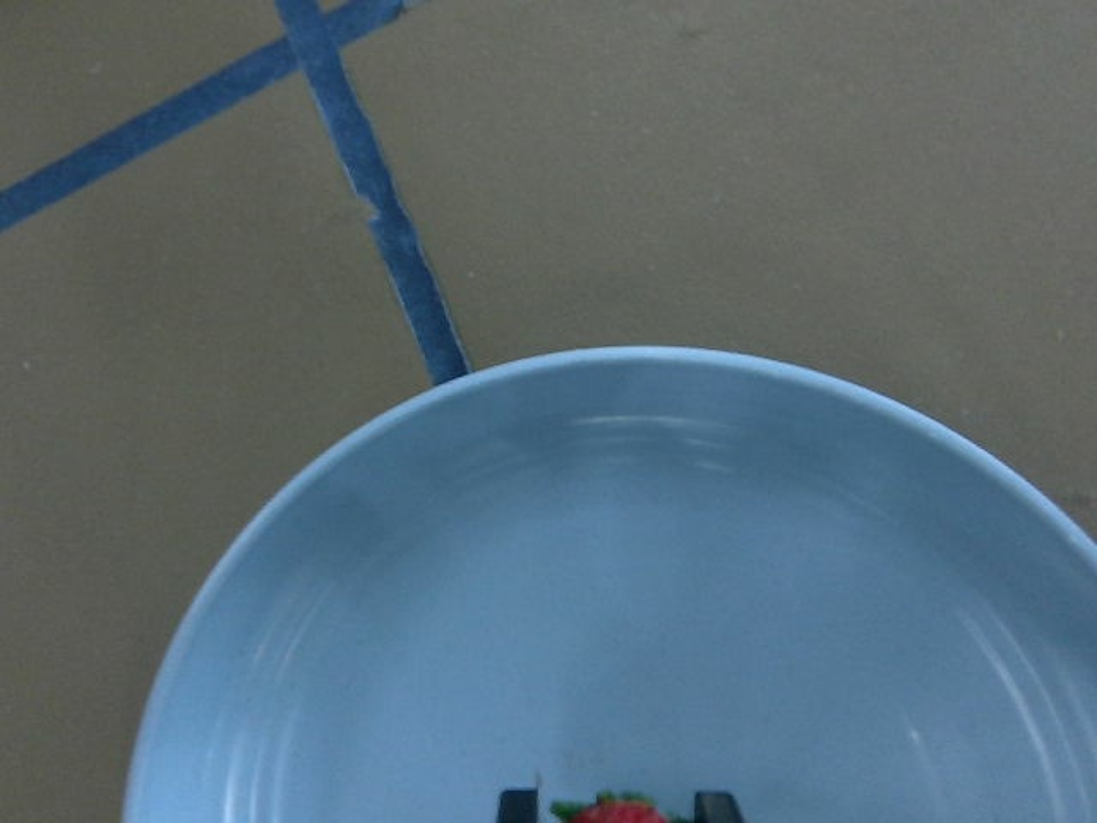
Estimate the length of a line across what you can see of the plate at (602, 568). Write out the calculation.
Actual size ≈ 9.0 cm
Opposite edges: (609, 350), (609, 791)
Size in pixels = 791 − 350 = 441 px
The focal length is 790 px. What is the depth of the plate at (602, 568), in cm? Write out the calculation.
Distance from the camera = focal length × actual size ÷ size in pixels = 790 × 9.0 ÷ 441 = 16.1 cm
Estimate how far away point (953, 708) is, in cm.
15.1
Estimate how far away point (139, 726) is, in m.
0.183
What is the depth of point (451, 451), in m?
0.157
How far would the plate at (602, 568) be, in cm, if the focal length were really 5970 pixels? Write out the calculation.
Distance from the camera = focal length × actual size ÷ size in pixels = 5970 × 9.0 ÷ 441 = 121.8 cm
